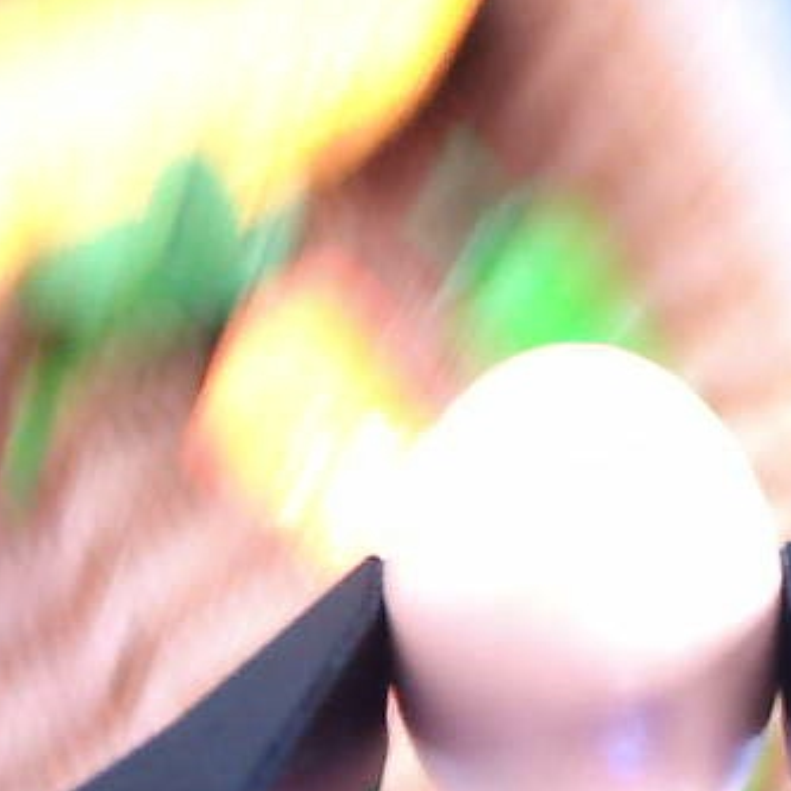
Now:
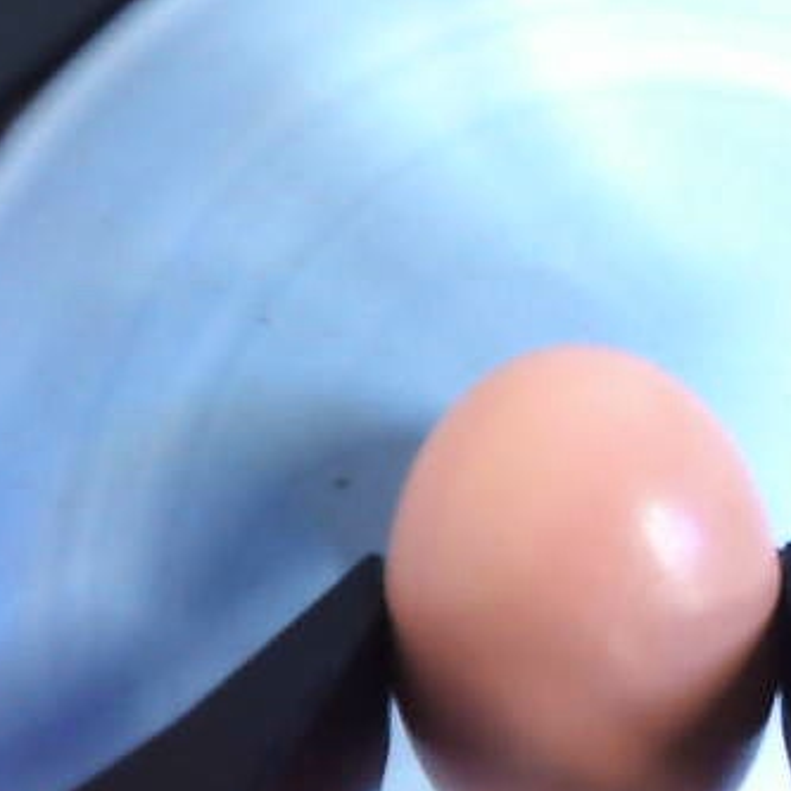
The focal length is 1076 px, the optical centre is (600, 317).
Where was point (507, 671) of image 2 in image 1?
moved
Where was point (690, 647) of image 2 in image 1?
moved
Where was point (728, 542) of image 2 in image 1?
moved
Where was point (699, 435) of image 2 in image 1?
moved
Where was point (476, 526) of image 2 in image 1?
moved
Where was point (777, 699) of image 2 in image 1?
on the gripper
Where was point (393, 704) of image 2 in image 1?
on the gripper
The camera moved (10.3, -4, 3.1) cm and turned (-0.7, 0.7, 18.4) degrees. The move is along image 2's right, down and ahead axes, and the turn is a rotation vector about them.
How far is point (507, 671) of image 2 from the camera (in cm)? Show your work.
Match in image 1: it moved, so can't triangulate
Estimated depth ≈ 9.4 cm
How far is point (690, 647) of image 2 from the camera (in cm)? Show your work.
Match in image 1: it moved, so can't triangulate
Estimated depth ≈ 9.5 cm
